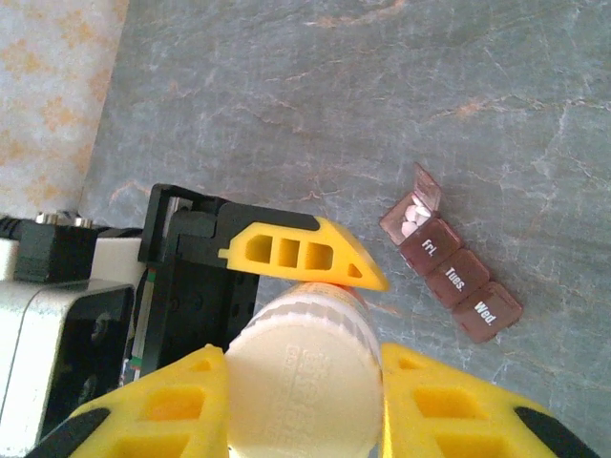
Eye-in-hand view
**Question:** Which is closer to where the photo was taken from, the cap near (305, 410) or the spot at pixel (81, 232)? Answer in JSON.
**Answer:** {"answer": "cap near (305, 410)"}

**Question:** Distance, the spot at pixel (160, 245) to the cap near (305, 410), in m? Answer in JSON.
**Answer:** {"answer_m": 0.104}

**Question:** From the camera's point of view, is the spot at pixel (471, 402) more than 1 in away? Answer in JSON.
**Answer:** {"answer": true}

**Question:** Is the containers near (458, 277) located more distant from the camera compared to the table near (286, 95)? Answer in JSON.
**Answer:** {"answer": false}

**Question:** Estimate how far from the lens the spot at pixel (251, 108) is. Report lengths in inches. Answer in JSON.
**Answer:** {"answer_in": 16.0}

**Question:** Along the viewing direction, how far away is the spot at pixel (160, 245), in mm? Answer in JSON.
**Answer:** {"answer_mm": 157}

